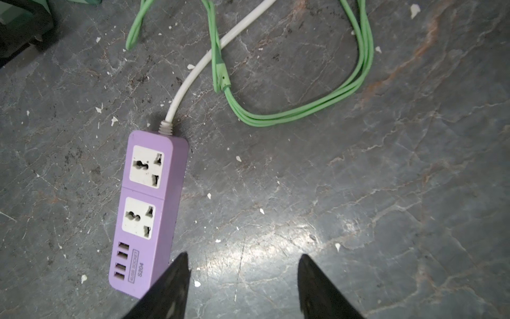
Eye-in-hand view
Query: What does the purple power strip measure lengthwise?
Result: 15.9 cm
